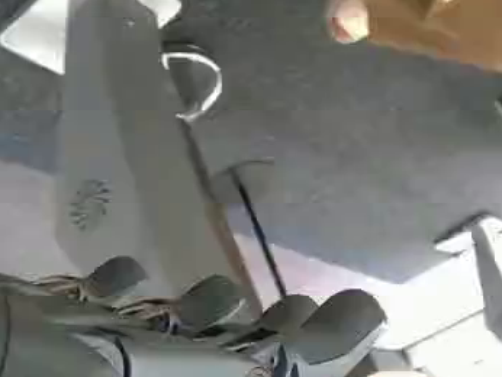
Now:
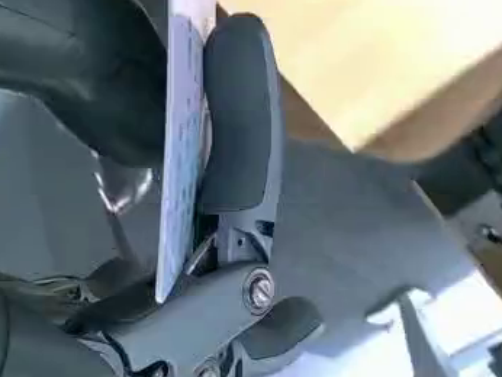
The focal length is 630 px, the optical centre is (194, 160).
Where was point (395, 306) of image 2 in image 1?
[467, 234]
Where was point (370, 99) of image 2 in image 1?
out of view
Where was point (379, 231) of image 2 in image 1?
[455, 153]
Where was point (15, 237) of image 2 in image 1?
[87, 129]
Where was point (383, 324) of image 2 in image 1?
[453, 252]
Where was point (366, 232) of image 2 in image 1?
[441, 154]
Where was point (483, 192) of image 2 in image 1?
out of view
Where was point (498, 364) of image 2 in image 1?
out of view
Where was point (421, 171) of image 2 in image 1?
out of view
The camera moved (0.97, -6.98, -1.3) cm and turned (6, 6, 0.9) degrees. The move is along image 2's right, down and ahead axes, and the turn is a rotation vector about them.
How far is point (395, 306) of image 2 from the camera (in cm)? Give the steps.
Same point in image 1: (467, 234)
Lens distortion: small
Without the rotation = (467, 234) rotated by (-6, -6, -0.9) degrees = (397, 294)
Shift in y = 294 − 306 = -12 px
Pixels from centre = 294 − 160 = 134 px
Depth = (focal length × move down − pixels from centre × move ahead) / shift = (630 × (-6.98) − 134 × (-1.3)) / (-12) = (-4397.4 − (-174.2)) / (-12) = -4223.2 / (-12) = 351.9 cm
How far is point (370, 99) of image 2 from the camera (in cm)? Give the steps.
Same point in image 1: out of view, so can't triangulate
Depth ≈ 51.8 cm
